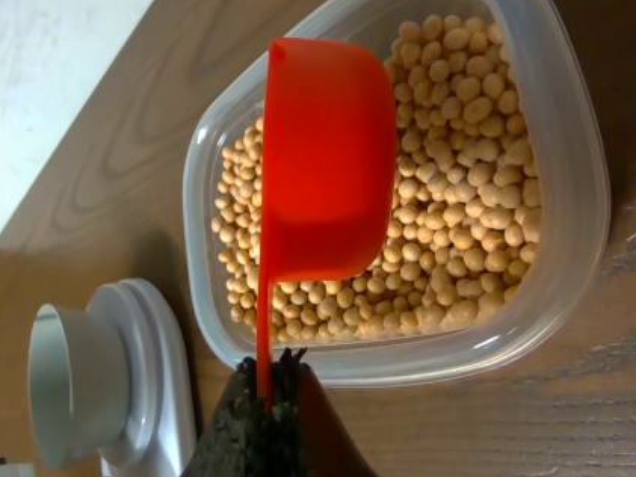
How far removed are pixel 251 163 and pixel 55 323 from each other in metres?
0.261

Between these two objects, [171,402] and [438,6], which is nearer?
[438,6]

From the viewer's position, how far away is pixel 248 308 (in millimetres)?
206

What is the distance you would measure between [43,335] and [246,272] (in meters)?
0.263

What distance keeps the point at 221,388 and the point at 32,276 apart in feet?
1.751

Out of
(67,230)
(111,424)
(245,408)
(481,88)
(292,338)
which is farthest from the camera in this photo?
(67,230)

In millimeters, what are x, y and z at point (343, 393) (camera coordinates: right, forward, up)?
(12, 248, -77)

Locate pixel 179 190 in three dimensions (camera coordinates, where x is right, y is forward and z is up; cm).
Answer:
(-11.0, 37.5, 3.7)

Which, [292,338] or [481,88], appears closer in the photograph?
[481,88]

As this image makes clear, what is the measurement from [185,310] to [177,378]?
0.051 m

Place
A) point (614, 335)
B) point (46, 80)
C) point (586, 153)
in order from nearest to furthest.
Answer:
point (586, 153) < point (614, 335) < point (46, 80)

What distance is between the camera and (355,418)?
24.3 cm

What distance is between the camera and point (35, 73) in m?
0.480

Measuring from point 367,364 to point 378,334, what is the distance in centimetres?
3.0

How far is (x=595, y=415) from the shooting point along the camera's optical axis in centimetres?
17.2

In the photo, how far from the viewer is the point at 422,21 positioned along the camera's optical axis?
15.6cm

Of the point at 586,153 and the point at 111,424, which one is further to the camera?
the point at 111,424

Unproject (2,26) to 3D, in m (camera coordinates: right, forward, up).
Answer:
(-0.286, 0.408, 0.193)

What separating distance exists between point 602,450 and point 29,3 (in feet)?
1.603

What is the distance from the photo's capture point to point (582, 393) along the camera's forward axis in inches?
6.89

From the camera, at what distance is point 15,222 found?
31.60 inches

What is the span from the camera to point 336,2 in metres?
0.159

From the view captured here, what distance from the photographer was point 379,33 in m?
0.163
